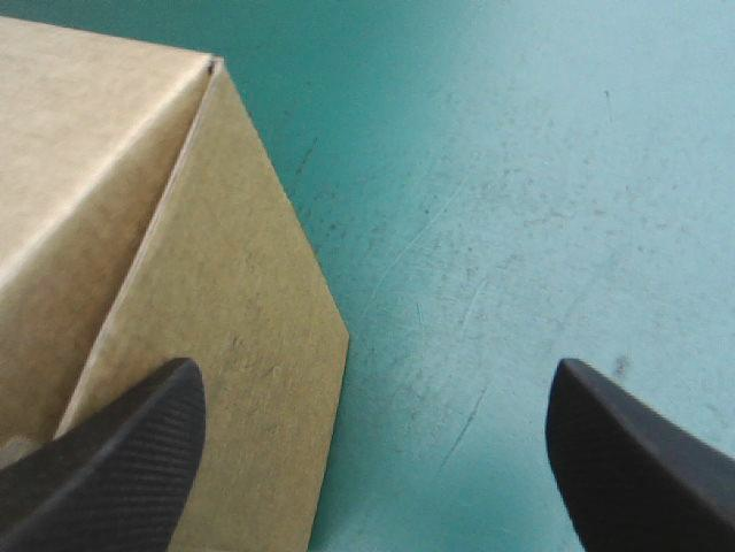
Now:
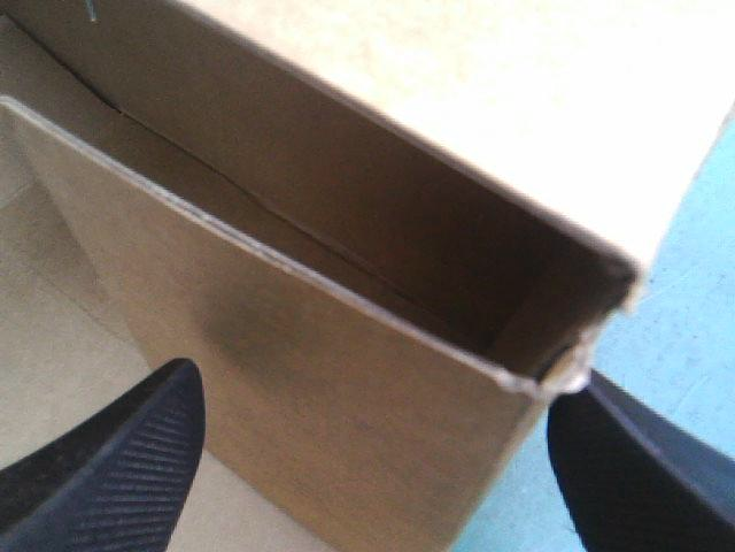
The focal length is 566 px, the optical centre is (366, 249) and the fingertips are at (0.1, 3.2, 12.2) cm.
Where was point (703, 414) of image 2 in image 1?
[487, 314]
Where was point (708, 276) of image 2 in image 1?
[472, 191]
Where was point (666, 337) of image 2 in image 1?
[446, 258]
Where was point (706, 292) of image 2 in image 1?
[474, 206]
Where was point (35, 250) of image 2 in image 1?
out of view
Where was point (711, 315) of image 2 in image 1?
[481, 226]
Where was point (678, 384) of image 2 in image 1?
[463, 296]
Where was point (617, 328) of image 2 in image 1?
[405, 265]
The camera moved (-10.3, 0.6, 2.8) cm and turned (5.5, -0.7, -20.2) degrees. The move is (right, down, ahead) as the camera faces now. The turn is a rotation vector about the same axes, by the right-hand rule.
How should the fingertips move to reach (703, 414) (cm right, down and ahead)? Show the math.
Same point in image 1: (487, 314)
Lens distortion: small
With the camera's turn undone = (487, 314) rotated by (-5.5, 0.7, 20.2) degrees = (456, 409)
Parallax in x = 456 - 703 = -247 px
Pixels from centre = 456 - 366 = 90 px
Depth = (focal length * move right - pixels from centre * move ahead) / parallax = (566 * (-10.3) - 90 * 2.8) / (-247) = (-5829.8 - 252) / (-247) = -6081.8 / (-247) = 24.6 cm
Right of the camera ≈ 14.5 cm
Down from the camera ≈ 7.1 cm
From the fingertips = (right, down, depth) - fingertips = (14.5, 7.1, 24.6) - (0.1, 3.2, 12.2) = (14.4, 3.9, 12.4) cm
Would the fingertips close on that exact spot? no
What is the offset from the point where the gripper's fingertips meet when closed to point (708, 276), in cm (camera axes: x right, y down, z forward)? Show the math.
Same point in image 1: (472, 191)
Lens distortion: small
With the camera's turn undone = (472, 191) rotated by (-5.5, 0.7, 20.2) degrees = (483, 286)
Parallax in x = 483 - 708 = -225 px
Pixels from centre = 483 - 366 = 117 px
Depth = (focal length * move right - pixels from centre * move ahead) / parallax = (566 * (-10.3) - 117 * 2.8) / (-225) = (-5829.8 - 327.6) / (-225) = -6157.4 / (-225) = 27.4 cm
Right of the camera ≈ 16.3 cm
Down from the camera ≈ 1.3 cm
From the fingertips = (right, down, depth) - fingertips = (16.3, 1.3, 27.4) - (0.1, 3.2, 12.2) = (16.2, -1.9, 15.2) cm
Would the fingertips close on that exact spot? no
